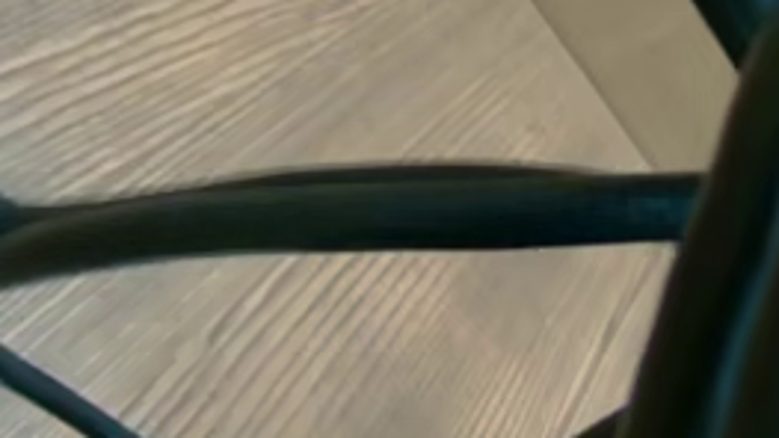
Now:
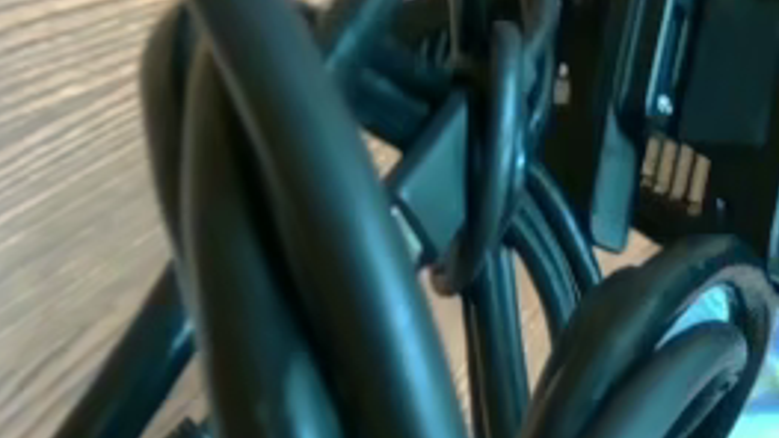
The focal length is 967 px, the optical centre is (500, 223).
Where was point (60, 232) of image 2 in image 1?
[118, 296]
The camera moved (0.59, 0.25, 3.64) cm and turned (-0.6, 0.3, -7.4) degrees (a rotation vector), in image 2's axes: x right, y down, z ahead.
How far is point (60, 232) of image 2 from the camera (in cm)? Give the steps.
In image 1: (118, 296)
Lens distortion: small
Without the rotation = (118, 296) rotated by (0.6, -0.3, 7.4) degrees = (107, 236)
Disparity in x = 107 − 60 = 47 px
Pixels from centre = 107 − 500 = -393 px
Depth = (focal length × move right − pixels from centre × move ahead) ÷ disparity = (967 × 0.59 − (-393) × 3.64) ÷ 47 = (570.53 − (-1430.52)) ÷ 47 = 2001.05 ÷ 47 = 42.6 cm
